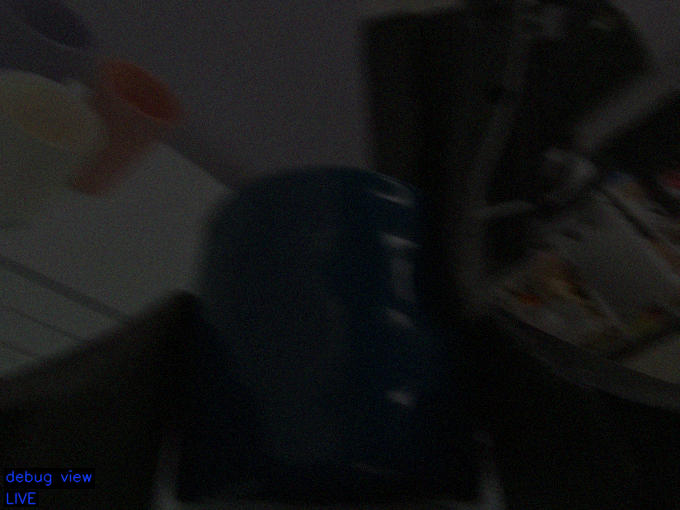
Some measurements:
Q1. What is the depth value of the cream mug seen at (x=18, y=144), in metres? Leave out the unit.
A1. 0.332

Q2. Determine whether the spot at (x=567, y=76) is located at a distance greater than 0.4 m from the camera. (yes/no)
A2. no

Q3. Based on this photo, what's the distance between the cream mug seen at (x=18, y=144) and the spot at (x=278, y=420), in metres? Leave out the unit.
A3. 0.343

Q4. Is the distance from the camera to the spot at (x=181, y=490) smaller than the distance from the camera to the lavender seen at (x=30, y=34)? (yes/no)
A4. yes

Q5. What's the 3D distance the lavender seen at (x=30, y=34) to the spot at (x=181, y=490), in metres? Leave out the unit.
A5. 0.427

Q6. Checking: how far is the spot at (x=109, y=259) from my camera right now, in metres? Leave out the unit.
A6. 0.458

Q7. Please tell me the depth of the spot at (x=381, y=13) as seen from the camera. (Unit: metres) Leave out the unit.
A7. 0.199

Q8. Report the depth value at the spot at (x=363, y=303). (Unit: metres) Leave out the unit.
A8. 0.111

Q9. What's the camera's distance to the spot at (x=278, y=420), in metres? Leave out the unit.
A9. 0.100

